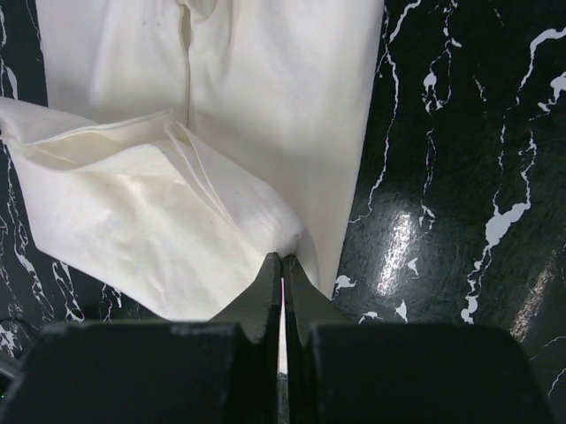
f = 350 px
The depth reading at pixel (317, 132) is 7.6 inches.
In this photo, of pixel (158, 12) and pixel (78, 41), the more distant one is pixel (78, 41).
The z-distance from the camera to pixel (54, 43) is 9.8 inches.
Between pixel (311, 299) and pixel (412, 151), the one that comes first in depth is pixel (311, 299).
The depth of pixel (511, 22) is 6.0 inches.
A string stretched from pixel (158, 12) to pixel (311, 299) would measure 7.7 inches.
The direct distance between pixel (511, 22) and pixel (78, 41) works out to 10.4 inches.
